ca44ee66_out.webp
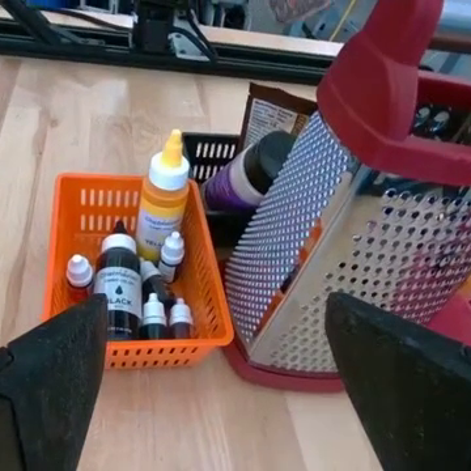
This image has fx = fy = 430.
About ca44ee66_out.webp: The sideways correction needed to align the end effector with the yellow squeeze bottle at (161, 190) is 0.020 m to the left.
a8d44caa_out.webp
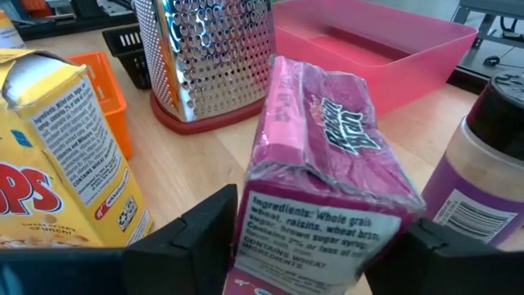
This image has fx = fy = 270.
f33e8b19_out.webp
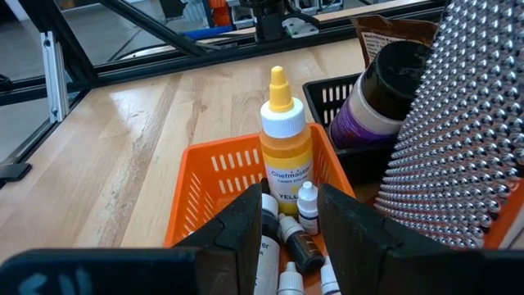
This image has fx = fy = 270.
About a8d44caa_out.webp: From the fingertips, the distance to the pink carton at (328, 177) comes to 0.046 m.
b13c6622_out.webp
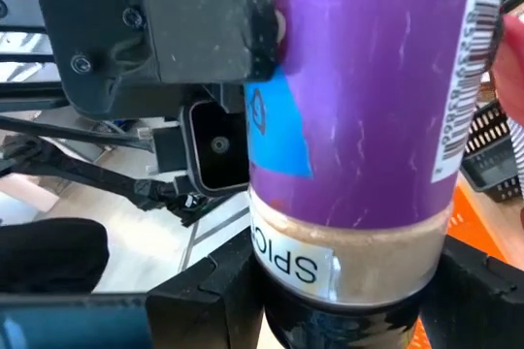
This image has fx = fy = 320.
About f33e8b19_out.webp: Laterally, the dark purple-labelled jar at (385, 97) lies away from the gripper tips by 0.062 m to the right.
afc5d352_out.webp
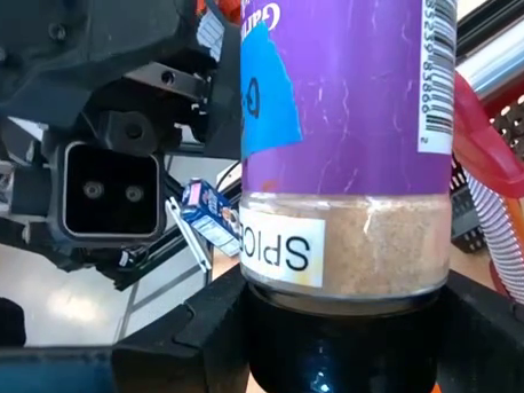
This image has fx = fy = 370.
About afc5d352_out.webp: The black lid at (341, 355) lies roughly 0.041 m from the fingertips.
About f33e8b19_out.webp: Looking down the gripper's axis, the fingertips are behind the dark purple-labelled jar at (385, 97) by 0.062 m.
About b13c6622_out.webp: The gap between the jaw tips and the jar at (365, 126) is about 0.061 m.
